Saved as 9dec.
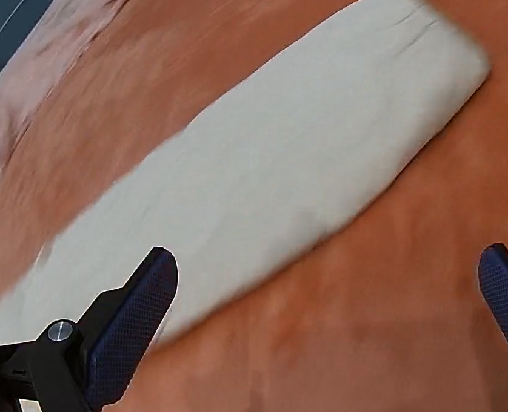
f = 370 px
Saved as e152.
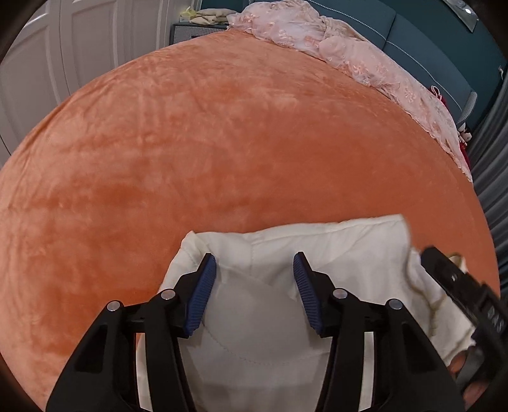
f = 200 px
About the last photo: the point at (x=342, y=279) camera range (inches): 5
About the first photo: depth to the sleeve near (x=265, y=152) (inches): 9
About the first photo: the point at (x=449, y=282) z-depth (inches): 6
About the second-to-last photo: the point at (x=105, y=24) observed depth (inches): 43
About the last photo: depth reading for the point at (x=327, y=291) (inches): 3
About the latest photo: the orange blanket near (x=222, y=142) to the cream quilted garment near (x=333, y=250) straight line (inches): 6
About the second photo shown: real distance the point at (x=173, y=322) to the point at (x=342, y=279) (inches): 5
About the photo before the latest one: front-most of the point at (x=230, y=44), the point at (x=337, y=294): point at (x=337, y=294)
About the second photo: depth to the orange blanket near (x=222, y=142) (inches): 8
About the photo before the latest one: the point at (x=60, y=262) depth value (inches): 14
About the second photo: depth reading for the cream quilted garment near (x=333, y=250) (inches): 6
